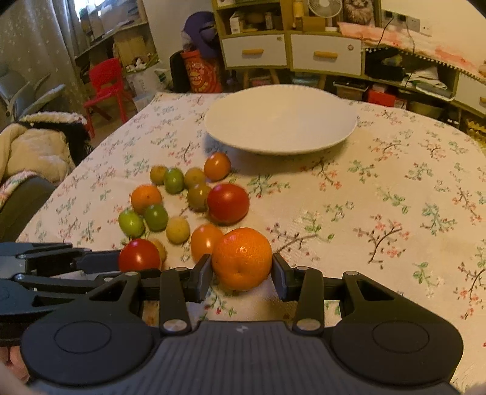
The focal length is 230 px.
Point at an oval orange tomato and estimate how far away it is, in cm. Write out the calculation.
Pixel: (206, 235)
Edges: (192, 257), (214, 225)
Apparent size = √((214 − 192)² + (257 − 225)²) = 39 px
Physical size ≈ 3.4 cm
Depth = focal length × physical size ÷ apparent size = 230 × 3.4 ÷ 39 = 20.1 cm
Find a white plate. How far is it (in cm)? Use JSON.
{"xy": [275, 119], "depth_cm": 33.4}
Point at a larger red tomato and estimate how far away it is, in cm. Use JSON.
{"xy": [139, 254], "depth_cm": 15.7}
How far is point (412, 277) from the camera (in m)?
0.142
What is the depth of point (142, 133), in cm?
40.3
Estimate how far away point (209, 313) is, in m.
0.163
